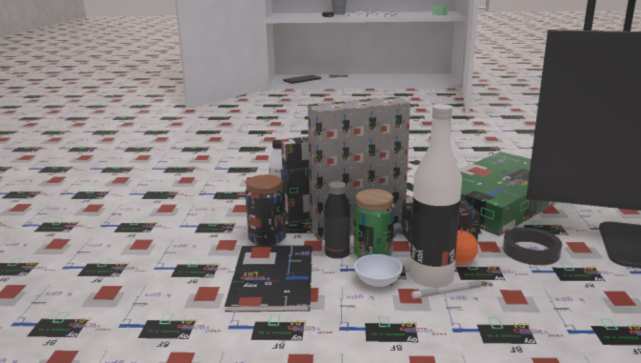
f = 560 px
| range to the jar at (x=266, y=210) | 1046 mm |
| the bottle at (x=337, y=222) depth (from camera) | 1005 mm |
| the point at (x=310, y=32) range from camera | 2483 mm |
